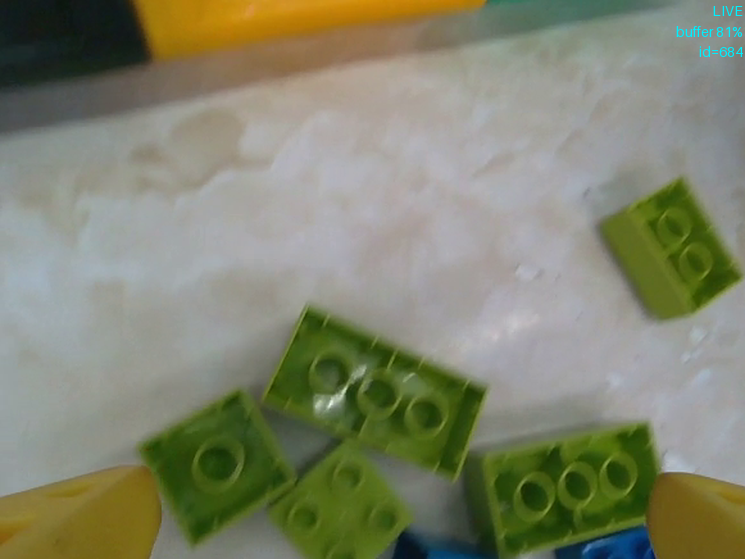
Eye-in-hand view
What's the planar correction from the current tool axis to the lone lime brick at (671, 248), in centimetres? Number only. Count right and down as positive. [10.5, -0.8]
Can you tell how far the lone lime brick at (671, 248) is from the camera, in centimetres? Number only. 19.7
